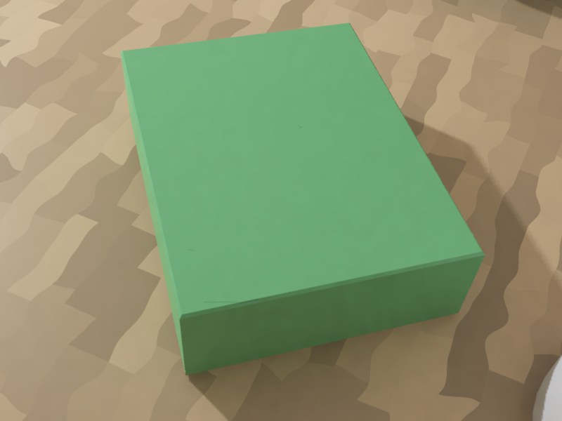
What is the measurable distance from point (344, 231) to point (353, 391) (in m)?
0.045

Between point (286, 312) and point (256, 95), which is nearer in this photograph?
point (286, 312)

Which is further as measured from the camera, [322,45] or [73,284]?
[322,45]

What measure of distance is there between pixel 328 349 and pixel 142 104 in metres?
0.096

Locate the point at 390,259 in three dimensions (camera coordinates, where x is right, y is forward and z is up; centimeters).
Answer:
(2.9, 18.7, -1.3)

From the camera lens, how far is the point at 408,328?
0.210m

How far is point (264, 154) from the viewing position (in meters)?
0.211

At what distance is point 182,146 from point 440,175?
0.098 meters

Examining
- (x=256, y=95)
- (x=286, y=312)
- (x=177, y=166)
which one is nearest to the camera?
(x=286, y=312)

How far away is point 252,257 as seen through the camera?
7.29 inches

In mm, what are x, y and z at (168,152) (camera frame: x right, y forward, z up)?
(-34, 209, 17)

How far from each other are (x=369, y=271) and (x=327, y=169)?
0.038 m

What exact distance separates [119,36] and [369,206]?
6.07 inches

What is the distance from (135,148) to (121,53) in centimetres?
3.5

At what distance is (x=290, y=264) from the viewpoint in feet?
0.605

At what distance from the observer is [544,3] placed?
1.086 feet

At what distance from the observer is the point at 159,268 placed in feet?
0.720

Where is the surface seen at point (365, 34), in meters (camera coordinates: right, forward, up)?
(0.037, 0.307, 0.078)

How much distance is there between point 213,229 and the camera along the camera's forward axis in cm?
19.1

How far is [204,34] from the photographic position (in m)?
0.301

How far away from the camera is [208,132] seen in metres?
0.216

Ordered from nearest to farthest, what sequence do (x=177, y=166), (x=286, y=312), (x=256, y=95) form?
(x=286, y=312)
(x=177, y=166)
(x=256, y=95)
